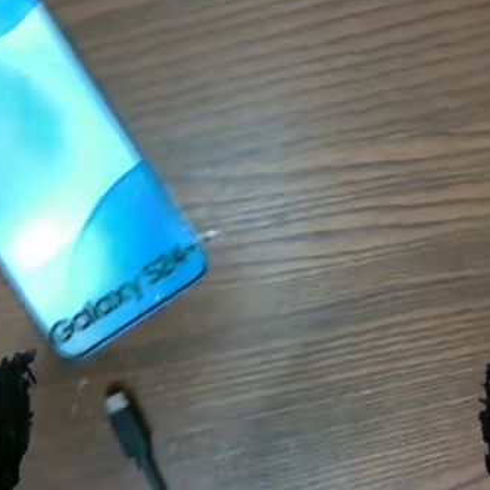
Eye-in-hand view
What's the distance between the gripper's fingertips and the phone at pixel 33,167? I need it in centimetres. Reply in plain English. The phone at pixel 33,167 sits 15.6 cm from the gripper's fingertips.
